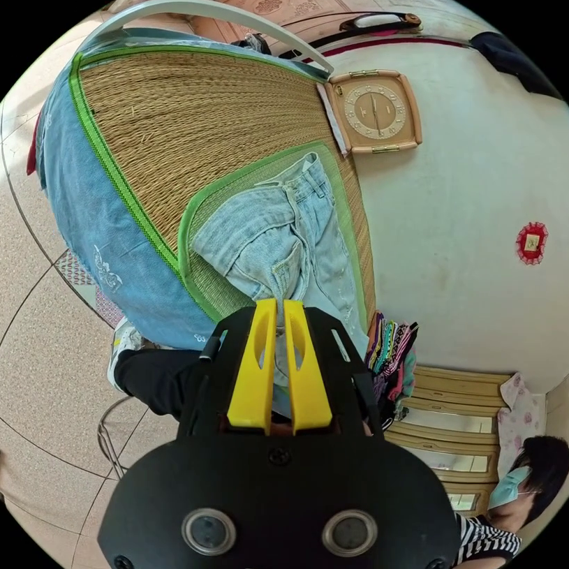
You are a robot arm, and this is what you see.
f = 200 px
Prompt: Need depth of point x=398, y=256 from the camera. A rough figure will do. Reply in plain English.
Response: The scene depth at point x=398, y=256 is 1.3 m.

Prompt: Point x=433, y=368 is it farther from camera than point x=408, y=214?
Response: yes

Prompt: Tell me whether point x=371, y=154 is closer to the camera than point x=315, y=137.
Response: no

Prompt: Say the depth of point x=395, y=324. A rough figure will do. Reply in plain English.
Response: Point x=395, y=324 is at a depth of 1.6 m.

